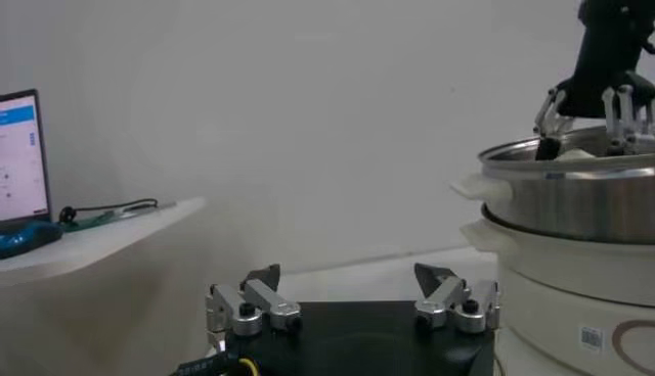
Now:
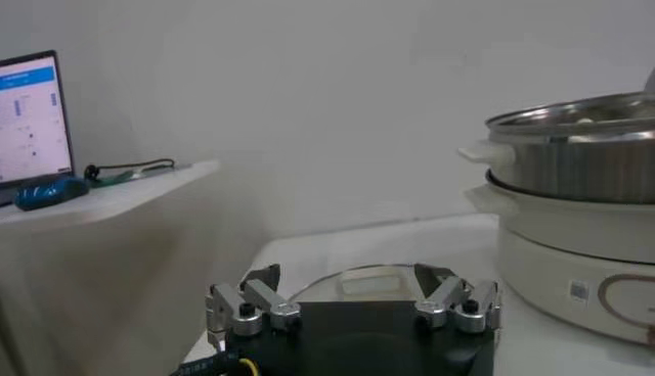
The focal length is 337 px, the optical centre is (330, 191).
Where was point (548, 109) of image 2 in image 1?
[540, 141]
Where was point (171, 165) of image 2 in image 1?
[154, 204]
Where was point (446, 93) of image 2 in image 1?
[436, 125]
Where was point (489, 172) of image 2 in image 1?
[485, 207]
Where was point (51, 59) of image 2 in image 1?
[32, 98]
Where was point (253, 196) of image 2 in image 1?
[241, 233]
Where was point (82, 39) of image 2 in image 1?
[66, 78]
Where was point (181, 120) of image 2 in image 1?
[167, 156]
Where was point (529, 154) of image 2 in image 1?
[526, 190]
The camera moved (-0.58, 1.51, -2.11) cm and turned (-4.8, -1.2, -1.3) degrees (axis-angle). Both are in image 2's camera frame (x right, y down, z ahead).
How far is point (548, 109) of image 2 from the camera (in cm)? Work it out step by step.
Match in image 1: (540, 141)
Lens distortion: small
With the camera's turn undone = (540, 141) rotated by (4.8, 1.2, 1.3) degrees = (555, 116)
Shift in x = 555 - 548 = 7 px, too small to triangulate
Estimated depth: about 49.7 cm
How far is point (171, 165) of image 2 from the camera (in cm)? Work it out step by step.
Match in image 1: (154, 204)
Lens distortion: small
With the camera's turn undone = (154, 204) rotated by (4.8, 1.2, 1.3) degrees = (163, 172)
Shift in x = 163 - 171 = -8 px, too small to triangulate
Estimated depth: about 62.2 cm
